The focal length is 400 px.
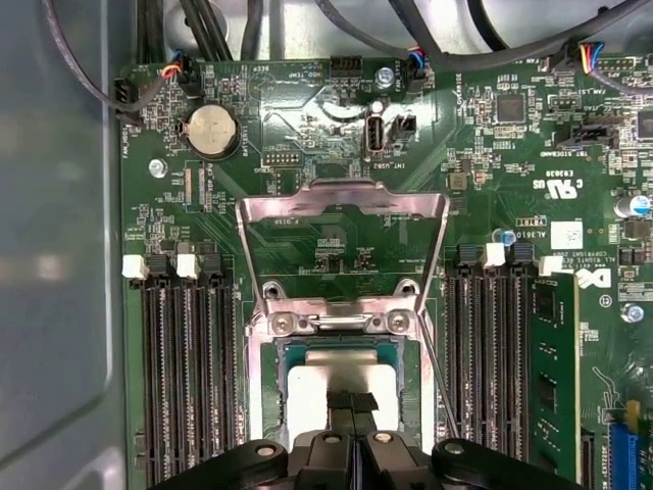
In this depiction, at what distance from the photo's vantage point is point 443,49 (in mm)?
179

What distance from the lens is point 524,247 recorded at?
148 millimetres

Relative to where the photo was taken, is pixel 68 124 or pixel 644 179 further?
pixel 644 179

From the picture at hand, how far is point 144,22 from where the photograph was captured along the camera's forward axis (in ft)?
0.59

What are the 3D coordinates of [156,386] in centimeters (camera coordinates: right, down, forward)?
(-7.0, 5.6, 16.4)

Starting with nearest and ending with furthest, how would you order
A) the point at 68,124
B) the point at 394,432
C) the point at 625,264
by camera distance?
the point at 394,432
the point at 68,124
the point at 625,264

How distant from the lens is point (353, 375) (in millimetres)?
158

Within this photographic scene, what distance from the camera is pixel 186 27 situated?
0.595ft

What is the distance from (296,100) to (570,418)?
0.512ft

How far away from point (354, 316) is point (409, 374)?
1.32 inches

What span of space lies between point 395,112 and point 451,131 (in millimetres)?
24

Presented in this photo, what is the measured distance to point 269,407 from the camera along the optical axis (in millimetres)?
166

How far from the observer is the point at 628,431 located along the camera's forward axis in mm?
158

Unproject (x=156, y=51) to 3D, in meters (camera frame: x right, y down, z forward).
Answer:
(-0.077, -0.089, 0.180)

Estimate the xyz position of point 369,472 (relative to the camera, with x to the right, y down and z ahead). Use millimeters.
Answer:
(11, 58, 105)

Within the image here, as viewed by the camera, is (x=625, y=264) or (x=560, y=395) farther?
(x=625, y=264)

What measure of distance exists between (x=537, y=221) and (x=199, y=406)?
15.9 cm

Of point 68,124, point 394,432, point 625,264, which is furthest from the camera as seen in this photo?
point 625,264

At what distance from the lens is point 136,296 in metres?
0.16

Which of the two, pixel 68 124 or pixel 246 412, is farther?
pixel 246 412

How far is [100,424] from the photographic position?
0.503 feet

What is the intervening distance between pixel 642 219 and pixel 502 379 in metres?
0.09

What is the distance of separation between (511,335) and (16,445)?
0.562 ft
